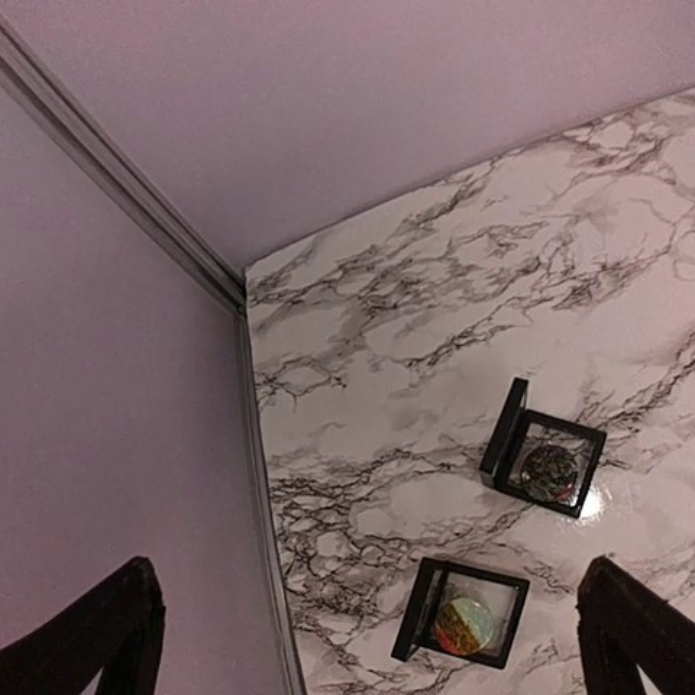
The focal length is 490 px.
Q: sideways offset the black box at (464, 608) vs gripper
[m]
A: right by 0.068 m
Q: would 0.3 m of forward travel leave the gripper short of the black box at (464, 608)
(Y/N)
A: N
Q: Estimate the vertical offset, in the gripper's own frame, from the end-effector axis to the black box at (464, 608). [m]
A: down by 0.221 m
